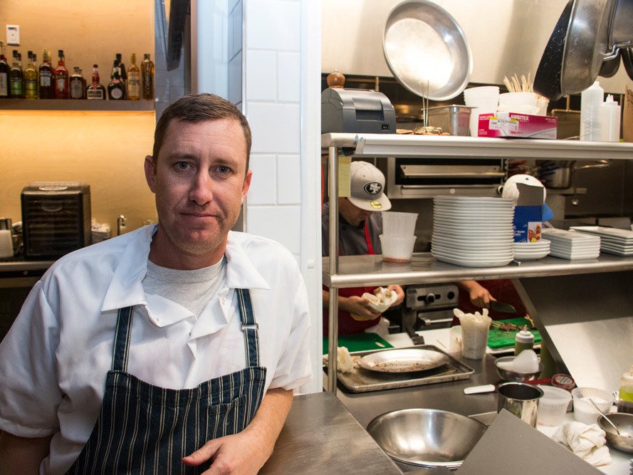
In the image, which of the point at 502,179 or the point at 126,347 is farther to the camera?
the point at 502,179

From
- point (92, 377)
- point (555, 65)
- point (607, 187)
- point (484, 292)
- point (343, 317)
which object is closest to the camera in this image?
point (92, 377)

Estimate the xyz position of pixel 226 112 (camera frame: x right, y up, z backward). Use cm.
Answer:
(-21, 30, -131)

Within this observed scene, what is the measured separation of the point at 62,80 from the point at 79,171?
689 mm

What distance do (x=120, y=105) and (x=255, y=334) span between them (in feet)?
9.58

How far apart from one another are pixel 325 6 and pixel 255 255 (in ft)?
5.97

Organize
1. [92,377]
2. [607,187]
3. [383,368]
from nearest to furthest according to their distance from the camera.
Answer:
1. [92,377]
2. [383,368]
3. [607,187]

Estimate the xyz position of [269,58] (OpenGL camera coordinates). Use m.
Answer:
(-0.15, 0.56, -1.73)

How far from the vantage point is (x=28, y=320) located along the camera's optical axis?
1.20 metres

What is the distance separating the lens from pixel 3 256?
3.63 m

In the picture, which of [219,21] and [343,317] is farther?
[343,317]

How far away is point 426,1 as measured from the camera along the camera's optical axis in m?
2.38

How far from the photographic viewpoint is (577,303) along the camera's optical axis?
2.57 m

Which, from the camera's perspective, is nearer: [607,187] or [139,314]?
[139,314]

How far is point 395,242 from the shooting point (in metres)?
2.14

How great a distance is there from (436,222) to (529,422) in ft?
2.65

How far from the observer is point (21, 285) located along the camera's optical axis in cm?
348

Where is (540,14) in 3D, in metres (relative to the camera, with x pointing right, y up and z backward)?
(1.32, 1.31, -3.25)

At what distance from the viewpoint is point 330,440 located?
4.53ft

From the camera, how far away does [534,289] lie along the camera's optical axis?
8.31 feet

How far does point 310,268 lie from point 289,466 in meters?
0.69

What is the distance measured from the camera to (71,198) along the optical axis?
3.55 metres

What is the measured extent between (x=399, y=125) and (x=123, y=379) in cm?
332
